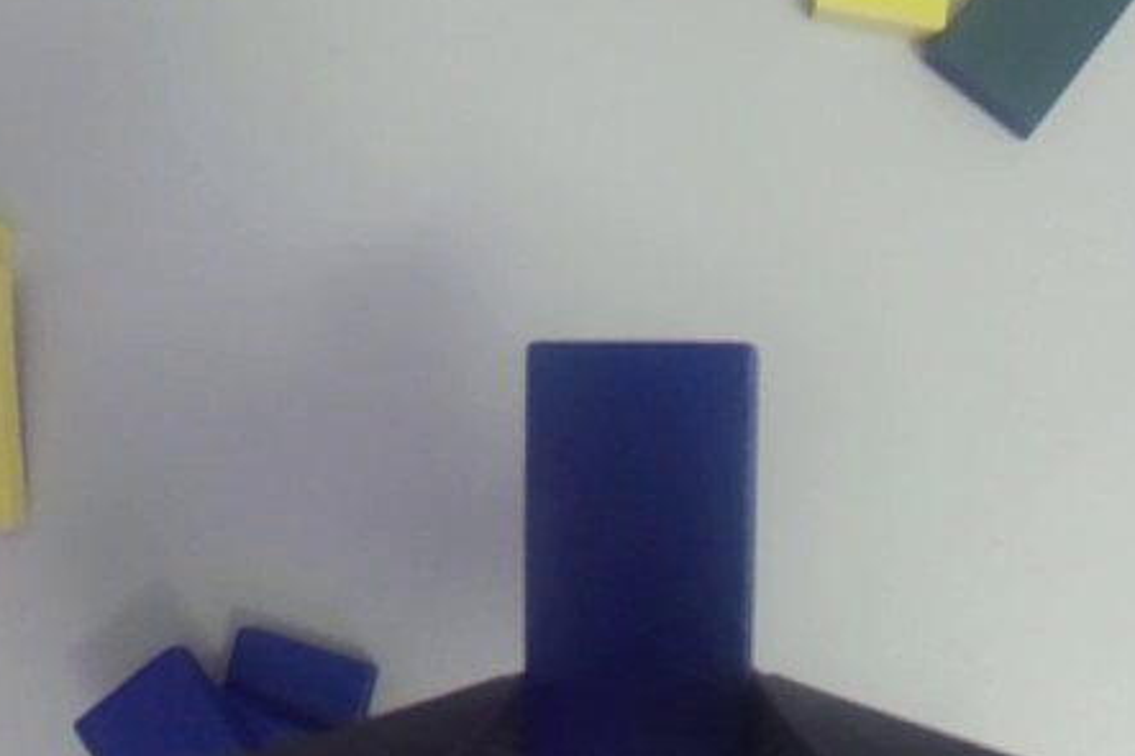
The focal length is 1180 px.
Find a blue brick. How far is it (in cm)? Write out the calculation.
Position in the image: (639, 531)
Edges: (525, 564), (750, 566)
Apparent size = sqrt((750 - 525)^2 + (566 - 564)^2) = 225 px
True size ≈ 2.4 cm
Distance from the camera = focal length * true size / apparent size = 1180 * 2.4 / 225 = 12.6 cm
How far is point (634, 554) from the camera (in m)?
0.122
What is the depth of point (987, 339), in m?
0.173
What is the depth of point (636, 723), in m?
0.121
